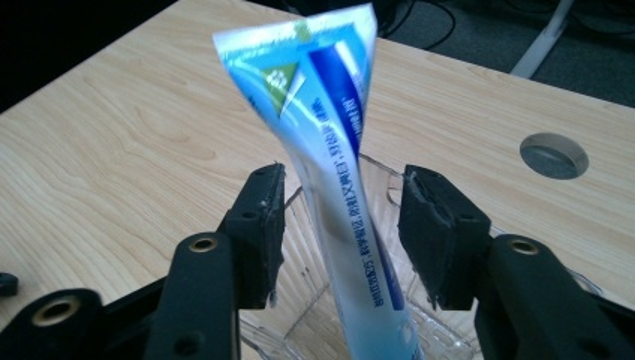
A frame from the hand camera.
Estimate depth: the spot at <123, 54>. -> 17.2 inches
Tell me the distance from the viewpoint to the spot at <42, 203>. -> 12.1 inches
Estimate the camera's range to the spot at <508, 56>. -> 50.0 inches
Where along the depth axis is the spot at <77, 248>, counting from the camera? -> 10.8 inches
